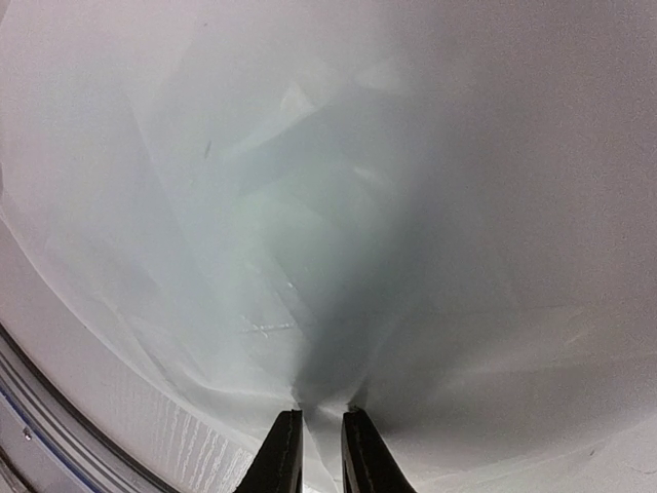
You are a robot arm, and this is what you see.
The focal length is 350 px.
1. Check: the spot at (329, 81) nearer than 10 cm to camera?
yes
2. does the spot at (334, 115) exceed 10 cm in distance from the camera
no
3. Along the viewing direction, how far away is the spot at (133, 12)?
8.0 cm
4. What's the depth to the spot at (516, 291)?
7.1 cm
5. What's the range from the camera to the spot at (23, 373)?
16.8 cm
